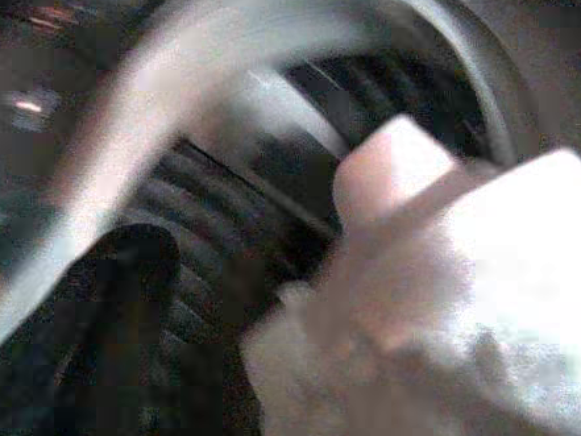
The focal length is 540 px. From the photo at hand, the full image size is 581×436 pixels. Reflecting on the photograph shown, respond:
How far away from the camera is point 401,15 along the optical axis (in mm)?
314

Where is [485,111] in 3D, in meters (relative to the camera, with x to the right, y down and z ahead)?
(0.095, -0.052, 0.262)

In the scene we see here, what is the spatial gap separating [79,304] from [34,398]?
1.4cm

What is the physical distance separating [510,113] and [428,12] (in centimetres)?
8.4

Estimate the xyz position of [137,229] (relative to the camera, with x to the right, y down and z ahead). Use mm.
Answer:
(-27, 2, 93)

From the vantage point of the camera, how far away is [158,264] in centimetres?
8.9

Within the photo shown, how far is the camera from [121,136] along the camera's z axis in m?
0.41

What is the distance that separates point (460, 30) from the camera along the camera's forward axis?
274 mm

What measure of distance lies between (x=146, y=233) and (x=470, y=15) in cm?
23.6

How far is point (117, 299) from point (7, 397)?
1.9 centimetres

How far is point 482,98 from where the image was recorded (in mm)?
263

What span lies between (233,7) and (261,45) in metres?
0.04

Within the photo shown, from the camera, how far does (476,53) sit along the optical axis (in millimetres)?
267

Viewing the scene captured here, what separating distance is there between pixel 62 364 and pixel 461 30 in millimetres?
265

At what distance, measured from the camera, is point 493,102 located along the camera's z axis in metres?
0.26

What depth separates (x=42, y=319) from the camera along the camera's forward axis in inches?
2.75

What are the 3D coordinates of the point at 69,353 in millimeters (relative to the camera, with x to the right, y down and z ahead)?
(-27, 16, 64)

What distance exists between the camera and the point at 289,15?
38.0 centimetres
